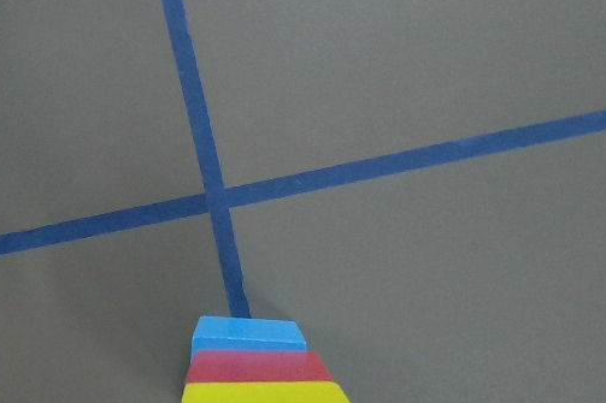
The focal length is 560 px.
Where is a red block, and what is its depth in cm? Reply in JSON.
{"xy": [211, 365], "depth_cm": 20.0}
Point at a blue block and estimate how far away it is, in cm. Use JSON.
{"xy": [257, 337], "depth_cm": 23.4}
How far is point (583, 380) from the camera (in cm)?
28.1
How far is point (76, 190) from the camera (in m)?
0.28
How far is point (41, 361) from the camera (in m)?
0.28
